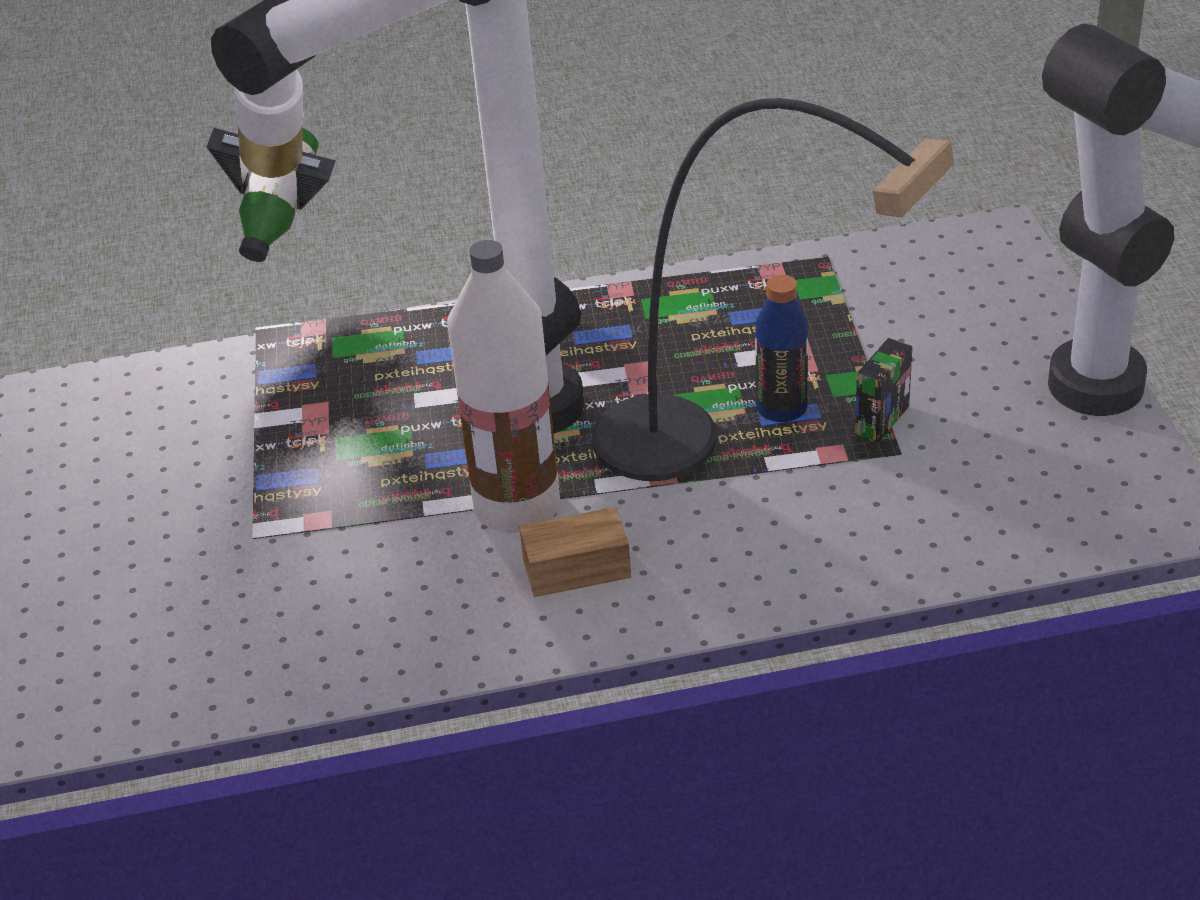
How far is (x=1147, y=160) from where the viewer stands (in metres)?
3.521

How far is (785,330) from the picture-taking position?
1.961m

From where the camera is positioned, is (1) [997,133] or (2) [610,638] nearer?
(2) [610,638]

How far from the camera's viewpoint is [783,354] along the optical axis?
6.486 feet

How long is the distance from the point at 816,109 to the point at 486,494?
0.520m

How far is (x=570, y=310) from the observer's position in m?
1.991

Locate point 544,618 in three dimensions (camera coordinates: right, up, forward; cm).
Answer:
(-5.2, -15.9, 184.5)

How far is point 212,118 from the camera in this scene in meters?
3.834

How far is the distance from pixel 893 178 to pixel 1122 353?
0.503 metres

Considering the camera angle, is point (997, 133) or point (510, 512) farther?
point (997, 133)

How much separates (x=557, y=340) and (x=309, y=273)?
1516mm

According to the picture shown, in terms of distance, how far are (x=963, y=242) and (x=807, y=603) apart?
0.613m

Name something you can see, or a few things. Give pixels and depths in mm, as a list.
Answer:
- box (883, 389): 1961 mm
- bottle (503, 395): 1820 mm

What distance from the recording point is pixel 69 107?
3.900m

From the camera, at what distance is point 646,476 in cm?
196.9

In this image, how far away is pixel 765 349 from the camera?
78.00 inches

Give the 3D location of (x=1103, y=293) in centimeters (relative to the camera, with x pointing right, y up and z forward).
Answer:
(49.9, 15.5, 193.5)
